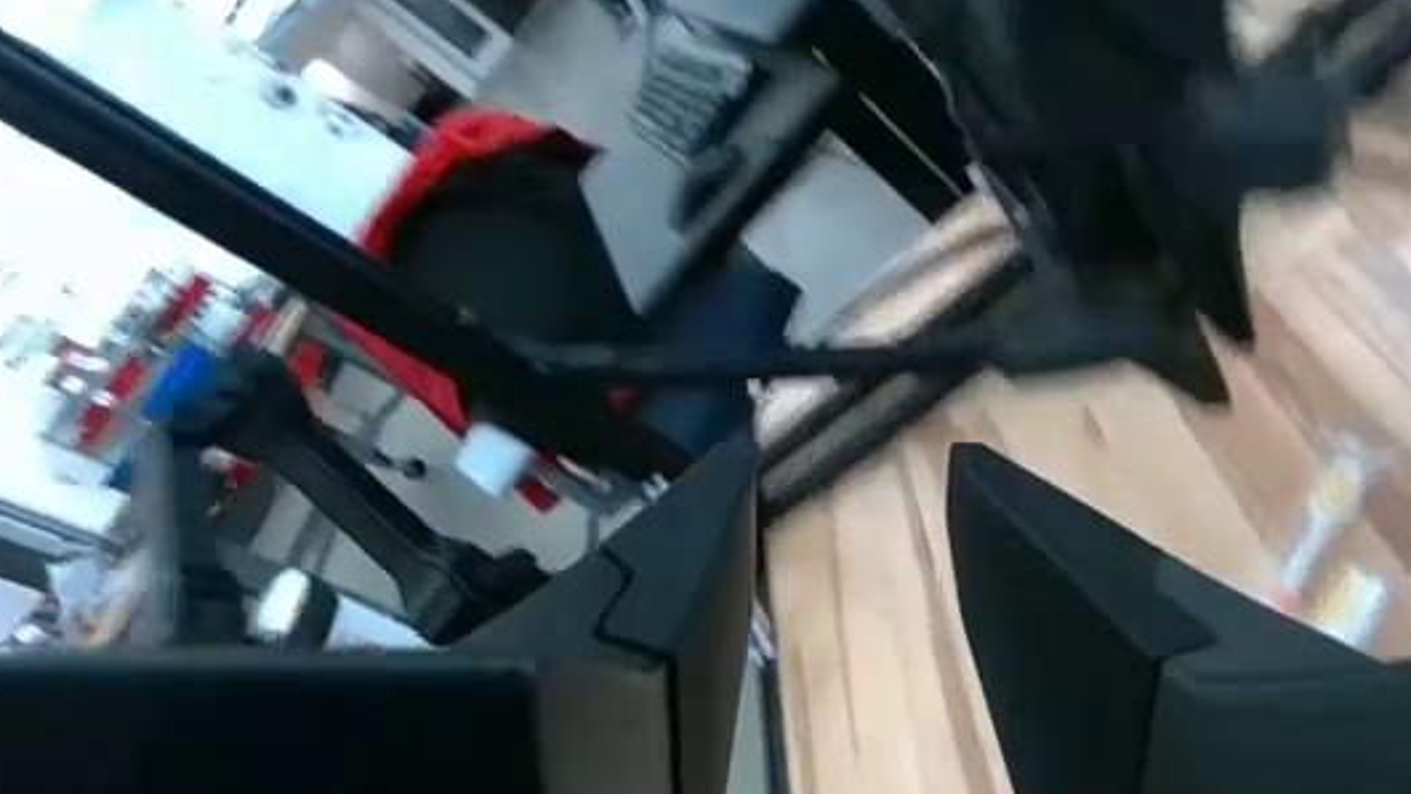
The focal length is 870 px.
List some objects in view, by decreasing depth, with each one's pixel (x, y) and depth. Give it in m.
- black office chair: [515, 241], 1.676 m
- red jacket: [464, 137], 1.638 m
- computer keyboard: [690, 91], 1.186 m
- black computer mouse: [714, 169], 0.988 m
- small white tube: [1335, 502], 0.394 m
- small white tube: [1353, 606], 0.366 m

